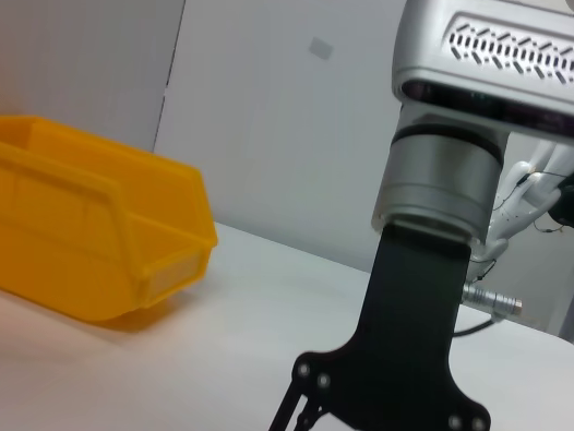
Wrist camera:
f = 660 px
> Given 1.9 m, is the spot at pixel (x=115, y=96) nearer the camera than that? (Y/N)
Y.
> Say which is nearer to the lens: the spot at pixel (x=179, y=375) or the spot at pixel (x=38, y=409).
The spot at pixel (x=38, y=409).
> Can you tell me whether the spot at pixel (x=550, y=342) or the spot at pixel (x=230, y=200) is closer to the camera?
The spot at pixel (x=550, y=342).
